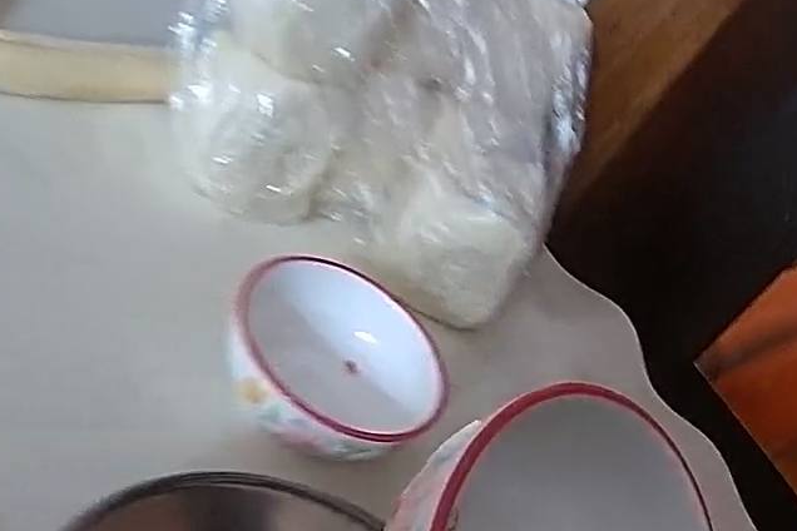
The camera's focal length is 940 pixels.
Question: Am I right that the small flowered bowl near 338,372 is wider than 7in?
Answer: Nope.

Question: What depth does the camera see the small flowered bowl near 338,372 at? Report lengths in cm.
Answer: Maybe 37.1cm.

